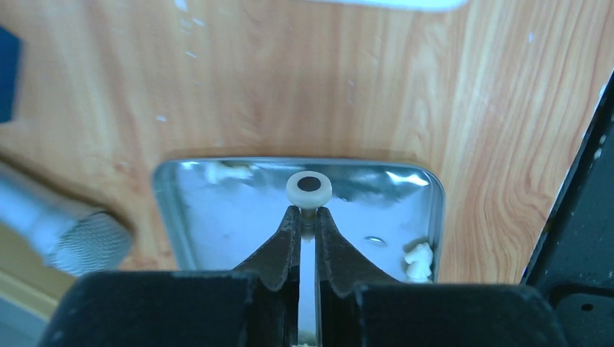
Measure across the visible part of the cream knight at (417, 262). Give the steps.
Physical span ~ 1.6 cm
Edge pixels: (405, 262), (431, 262)
Apparent span = 431 - 405 = 26 px
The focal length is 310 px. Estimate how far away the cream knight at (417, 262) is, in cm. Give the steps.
Distance from the camera = focal length * physical span / apparent span = 310 * 1.6 / 26 = 19.1 cm
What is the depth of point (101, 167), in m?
0.226
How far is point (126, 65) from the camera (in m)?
0.186
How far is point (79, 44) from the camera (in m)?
0.186
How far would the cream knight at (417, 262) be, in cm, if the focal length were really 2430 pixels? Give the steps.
Distance from the camera = focal length * physical span / apparent span = 2430 * 1.6 / 26 = 149.5 cm
